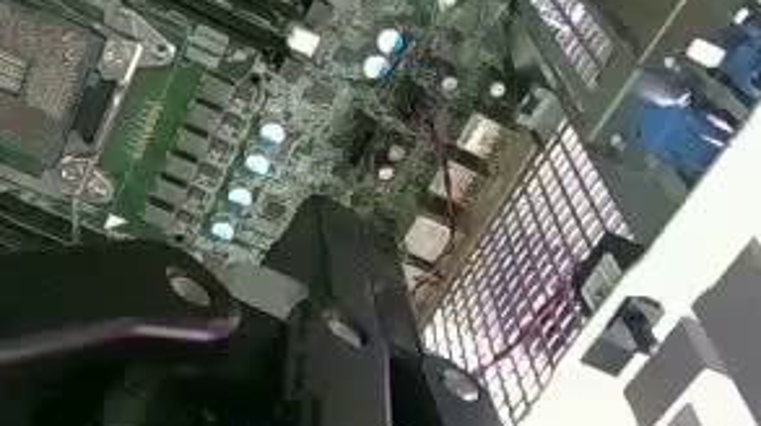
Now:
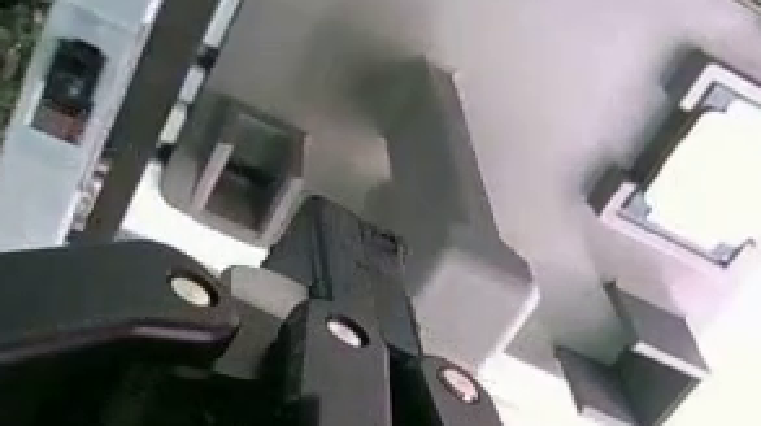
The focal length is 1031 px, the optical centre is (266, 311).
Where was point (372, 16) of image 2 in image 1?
hidden
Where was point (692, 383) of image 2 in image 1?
out of view
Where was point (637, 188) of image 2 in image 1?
out of view
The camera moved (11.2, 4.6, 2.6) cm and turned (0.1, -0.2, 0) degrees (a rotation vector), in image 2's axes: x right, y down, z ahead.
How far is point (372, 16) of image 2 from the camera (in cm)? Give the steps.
Match in image 1: hidden, so can't triangulate
Estimated depth ≈ 34.3 cm
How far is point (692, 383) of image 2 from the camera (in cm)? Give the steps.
Match in image 1: out of view, so can't triangulate
Estimated depth ≈ 37.0 cm
